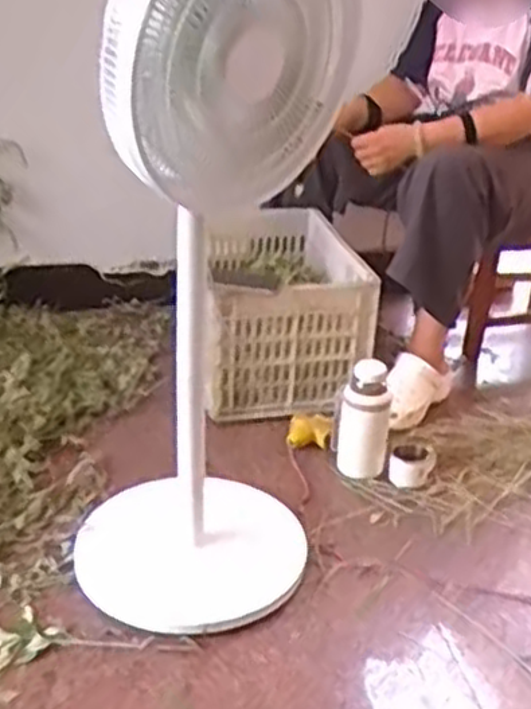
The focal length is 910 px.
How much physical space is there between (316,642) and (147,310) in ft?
4.073

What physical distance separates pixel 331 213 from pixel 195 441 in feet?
3.436

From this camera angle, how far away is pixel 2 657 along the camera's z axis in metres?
1.249

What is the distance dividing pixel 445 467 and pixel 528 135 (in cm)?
71.4

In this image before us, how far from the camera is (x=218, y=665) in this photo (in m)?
1.269

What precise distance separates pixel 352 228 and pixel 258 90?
4.071 ft

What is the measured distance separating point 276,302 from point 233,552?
57.3 cm

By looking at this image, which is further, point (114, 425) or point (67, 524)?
point (114, 425)

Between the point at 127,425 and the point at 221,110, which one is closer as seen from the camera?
the point at 221,110

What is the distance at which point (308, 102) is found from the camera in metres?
1.161

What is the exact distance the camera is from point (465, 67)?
6.831ft

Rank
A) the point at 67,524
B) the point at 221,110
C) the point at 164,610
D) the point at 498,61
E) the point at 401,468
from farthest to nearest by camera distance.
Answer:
1. the point at 498,61
2. the point at 401,468
3. the point at 67,524
4. the point at 164,610
5. the point at 221,110

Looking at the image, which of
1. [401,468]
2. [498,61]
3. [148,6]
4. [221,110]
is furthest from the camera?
[498,61]

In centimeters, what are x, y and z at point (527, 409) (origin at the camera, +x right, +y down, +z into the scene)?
(58.5, 12.3, 203.2)

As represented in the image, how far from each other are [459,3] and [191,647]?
152.2 centimetres

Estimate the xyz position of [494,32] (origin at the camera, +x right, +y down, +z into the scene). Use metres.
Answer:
(0.507, -0.711, 2.056)

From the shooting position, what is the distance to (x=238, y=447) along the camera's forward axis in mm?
1723

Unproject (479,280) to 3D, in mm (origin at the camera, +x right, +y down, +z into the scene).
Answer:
(497, -171, 2131)

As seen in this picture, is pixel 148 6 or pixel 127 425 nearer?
pixel 148 6

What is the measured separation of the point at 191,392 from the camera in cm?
134.6

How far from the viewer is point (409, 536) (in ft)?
5.167

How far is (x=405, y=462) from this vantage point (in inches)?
67.67

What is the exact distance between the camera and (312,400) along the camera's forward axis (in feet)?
6.375
